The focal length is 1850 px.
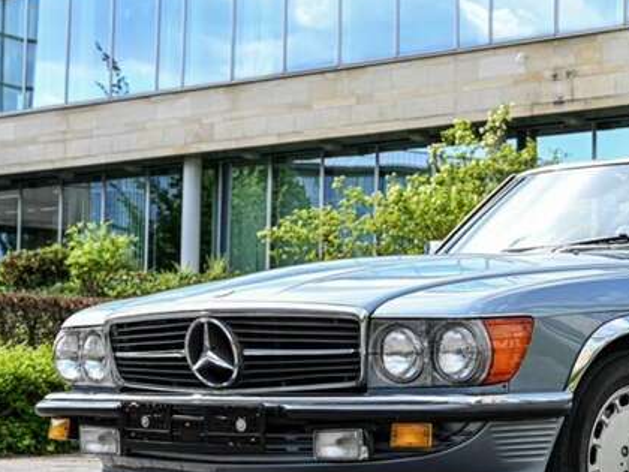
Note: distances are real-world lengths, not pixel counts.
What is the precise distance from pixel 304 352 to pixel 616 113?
2199 centimetres

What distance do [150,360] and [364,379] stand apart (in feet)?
3.15

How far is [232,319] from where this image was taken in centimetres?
646

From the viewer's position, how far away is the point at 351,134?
101 feet

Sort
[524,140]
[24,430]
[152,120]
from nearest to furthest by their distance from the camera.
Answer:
1. [24,430]
2. [524,140]
3. [152,120]

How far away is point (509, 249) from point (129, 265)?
938 inches

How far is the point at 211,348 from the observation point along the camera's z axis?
21.3ft

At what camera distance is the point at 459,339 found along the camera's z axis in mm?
6092

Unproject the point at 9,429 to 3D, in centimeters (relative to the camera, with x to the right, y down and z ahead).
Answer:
(-231, 147, 1428)

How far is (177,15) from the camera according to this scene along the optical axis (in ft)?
112

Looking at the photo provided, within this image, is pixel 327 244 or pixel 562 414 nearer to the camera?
pixel 562 414

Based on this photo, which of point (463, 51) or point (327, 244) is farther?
point (463, 51)

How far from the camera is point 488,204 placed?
846 cm

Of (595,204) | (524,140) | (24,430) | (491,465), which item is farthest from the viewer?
(524,140)

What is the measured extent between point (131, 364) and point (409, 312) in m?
1.24

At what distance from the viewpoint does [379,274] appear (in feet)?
21.8

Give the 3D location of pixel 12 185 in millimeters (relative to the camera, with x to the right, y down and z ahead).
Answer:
(-6215, -1050, 38934)

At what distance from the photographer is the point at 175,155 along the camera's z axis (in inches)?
1342

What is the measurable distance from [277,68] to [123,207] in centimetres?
551

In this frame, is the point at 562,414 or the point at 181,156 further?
the point at 181,156

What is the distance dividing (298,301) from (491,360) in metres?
0.72

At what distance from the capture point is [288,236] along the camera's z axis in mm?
22829

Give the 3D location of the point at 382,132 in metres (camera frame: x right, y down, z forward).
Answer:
(1.12, -1.70, 30.48)
